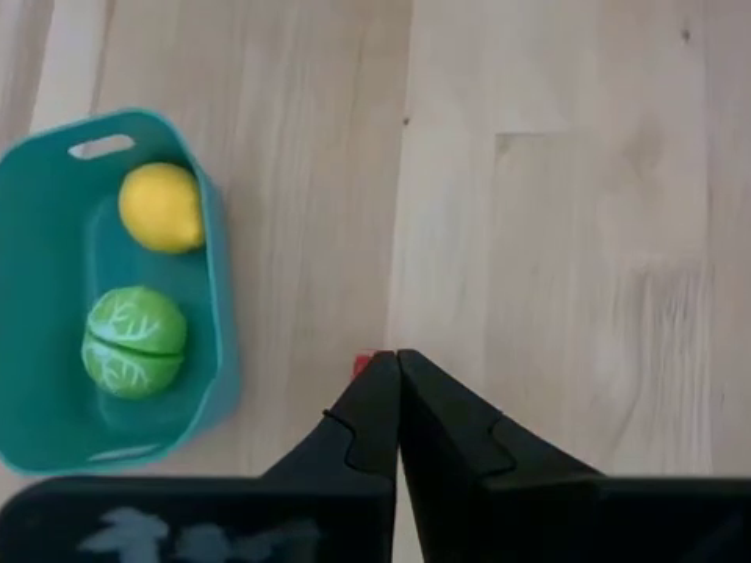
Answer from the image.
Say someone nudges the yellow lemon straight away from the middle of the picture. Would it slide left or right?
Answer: Left.
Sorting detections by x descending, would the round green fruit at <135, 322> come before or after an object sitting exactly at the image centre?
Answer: After.
